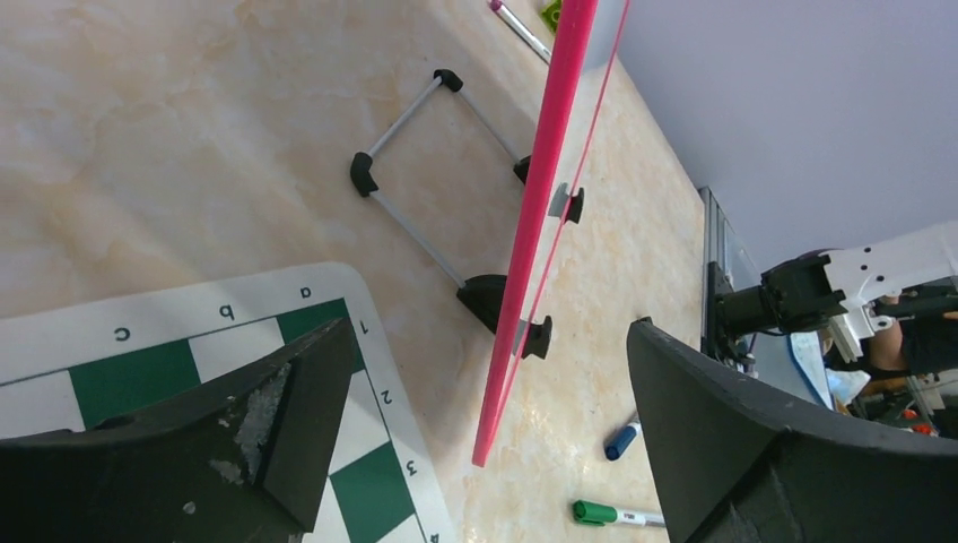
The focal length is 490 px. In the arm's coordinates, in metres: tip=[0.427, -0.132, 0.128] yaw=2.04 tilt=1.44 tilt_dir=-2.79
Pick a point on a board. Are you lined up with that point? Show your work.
Board: at (101, 356)
Going straight down, the gripper lands at: (315, 404)
Offset right in the picture ≈ -0.082 m
Offset up in the picture ≈ -0.001 m
Picture right, in the arm's axes = (cos(yaw), sin(yaw)) = (cos(2.04), sin(2.04)) = (-0.452, 0.892)
Picture up, in the arm's axes = (-sin(yaw), cos(yaw)) = (-0.892, -0.452)
Move = offset right × picture right + offset up × picture up = -0.082 × (-0.452, 0.892) + (-0.001) × (-0.892, -0.452) = (0.038, -0.073) m
Goal = tip + move = (0.427, -0.132) + (0.038, -0.073) = (0.465, -0.205) m
Length of the move = √(0.038² + (-0.073)²) = 0.082 m
Lined up (within 0.02 m)? 0.082 ≥ 0.02, so no
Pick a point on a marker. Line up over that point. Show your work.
Marker: at (590, 514)
Going straight down, the gripper lands at: (315, 404)
Offset right in the picture ≈ 0.205 m
Offset up in the picture ≈ -0.036 m
Picture right, in the arm's axes = (cos(yaw), sin(yaw)) = (cos(2.04), sin(2.04)) = (-0.452, 0.892)
Picture up, in the arm's axes = (-sin(yaw), cos(yaw)) = (-0.892, -0.452)
Move = offset right × picture right + offset up × picture up = 0.205 × (-0.452, 0.892) + (-0.036) × (-0.892, -0.452) = (-0.061, 0.199) m
Goal = tip + move = (0.427, -0.132) + (-0.061, 0.199) = (0.366, 0.067) m
Length of the move = √((-0.061)² + 0.199²) = 0.208 m
Lined up to begin with (within 0.02 m)? 0.208 ≥ 0.02, so no
